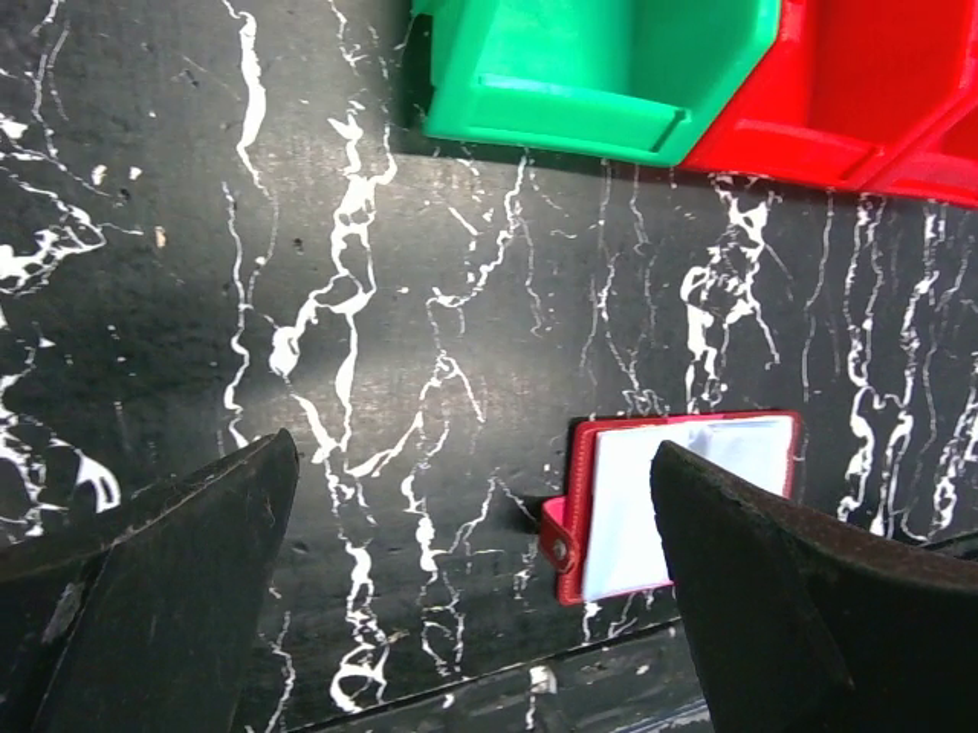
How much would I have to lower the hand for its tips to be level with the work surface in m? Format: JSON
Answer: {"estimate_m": 0.128}
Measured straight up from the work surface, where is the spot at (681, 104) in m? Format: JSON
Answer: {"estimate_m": 0.043}
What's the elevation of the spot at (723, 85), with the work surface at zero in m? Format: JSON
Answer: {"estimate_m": 0.063}
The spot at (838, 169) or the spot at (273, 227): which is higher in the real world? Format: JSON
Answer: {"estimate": "spot at (838, 169)"}
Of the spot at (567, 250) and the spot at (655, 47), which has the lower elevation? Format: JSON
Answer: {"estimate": "spot at (567, 250)"}
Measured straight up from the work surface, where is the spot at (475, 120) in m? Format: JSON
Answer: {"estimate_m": 0.038}
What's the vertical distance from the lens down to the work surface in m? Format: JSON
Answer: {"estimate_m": 0.261}
